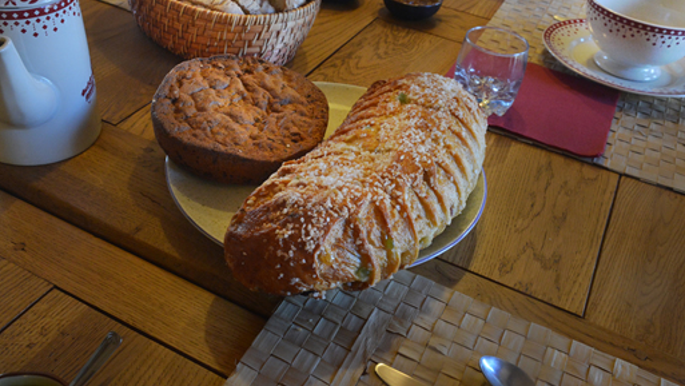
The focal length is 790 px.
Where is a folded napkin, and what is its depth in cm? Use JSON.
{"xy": [560, 111], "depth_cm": 102.7}
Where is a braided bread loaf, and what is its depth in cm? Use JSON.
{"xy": [363, 191], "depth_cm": 69.1}
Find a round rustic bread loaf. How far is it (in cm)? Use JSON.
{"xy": [237, 116], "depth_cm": 83.4}
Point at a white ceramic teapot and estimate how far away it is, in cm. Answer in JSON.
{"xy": [24, 60], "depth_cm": 77.7}
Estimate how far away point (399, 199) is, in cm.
69.6
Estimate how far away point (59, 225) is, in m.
0.799
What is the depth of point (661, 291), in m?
0.779
